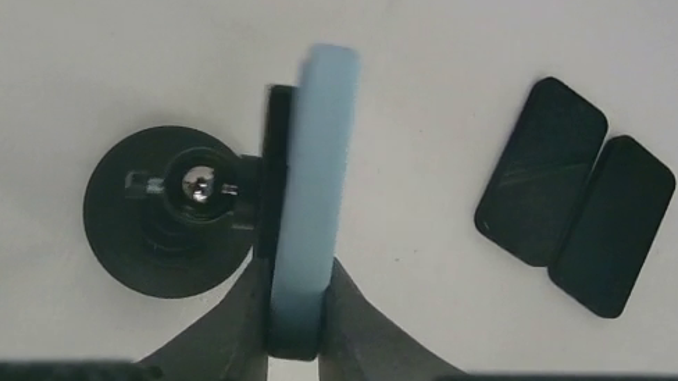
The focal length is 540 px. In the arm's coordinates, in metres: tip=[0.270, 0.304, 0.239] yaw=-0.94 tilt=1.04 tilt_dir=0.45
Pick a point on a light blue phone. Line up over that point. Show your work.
Light blue phone: at (314, 168)
Where the gripper would land: (202, 273)
Gap right in the picture ≈ -0.005 m (measured parallel to the ground, though from here the point appears right of the landing spot)
Gap up in the picture ≈ 0.021 m
Picture right, in the arm's axes = (cos(yaw), sin(yaw)) = (cos(-0.94), sin(-0.94)) = (0.590, -0.808)
Picture up, in the arm's axes = (-sin(yaw), cos(yaw)) = (0.808, 0.590)
Move = gap right × picture right + gap up × picture up = -0.005 × (0.590, -0.808) + 0.021 × (0.808, 0.590) = (0.014, 0.016) m
Target = tip + move = (0.270, 0.304) + (0.014, 0.016) = (0.284, 0.320) m
Length of the move = √(0.014² + 0.016²) = 0.021 m
Lined up to begin with (within 0.02 m)? 0.021 ≥ 0.02, so no
